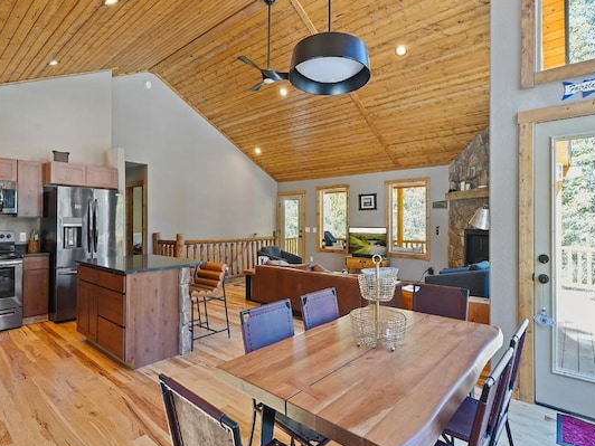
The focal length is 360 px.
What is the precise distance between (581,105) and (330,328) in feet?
7.51

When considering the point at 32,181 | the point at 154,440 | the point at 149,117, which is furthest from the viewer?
the point at 149,117

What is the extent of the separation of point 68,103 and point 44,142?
2.39 ft

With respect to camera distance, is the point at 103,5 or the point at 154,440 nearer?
the point at 154,440

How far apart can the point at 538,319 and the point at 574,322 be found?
22 centimetres

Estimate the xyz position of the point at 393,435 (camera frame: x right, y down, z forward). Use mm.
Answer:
(269, 598, 1004)

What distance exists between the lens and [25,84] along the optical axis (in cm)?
511

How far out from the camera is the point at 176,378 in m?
3.22

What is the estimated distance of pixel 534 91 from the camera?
2.67 meters

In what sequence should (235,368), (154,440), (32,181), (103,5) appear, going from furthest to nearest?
1. (32,181)
2. (103,5)
3. (154,440)
4. (235,368)

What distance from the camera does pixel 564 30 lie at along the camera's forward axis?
8.73 ft

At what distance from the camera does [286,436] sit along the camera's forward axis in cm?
238

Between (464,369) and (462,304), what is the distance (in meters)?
1.10

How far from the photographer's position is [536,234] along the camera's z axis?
2664mm

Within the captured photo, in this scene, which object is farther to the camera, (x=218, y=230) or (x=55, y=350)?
(x=218, y=230)

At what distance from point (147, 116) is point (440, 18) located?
5.49m

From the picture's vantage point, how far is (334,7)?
486 centimetres

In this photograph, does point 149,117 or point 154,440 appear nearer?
point 154,440

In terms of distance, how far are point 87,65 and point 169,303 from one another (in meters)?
3.93

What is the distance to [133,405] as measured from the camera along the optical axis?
2679mm

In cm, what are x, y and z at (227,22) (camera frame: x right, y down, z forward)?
(-103, -294, 526)

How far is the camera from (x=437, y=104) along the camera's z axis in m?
5.75

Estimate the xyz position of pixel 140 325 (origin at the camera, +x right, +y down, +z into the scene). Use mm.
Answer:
(-1495, 979, 3391)
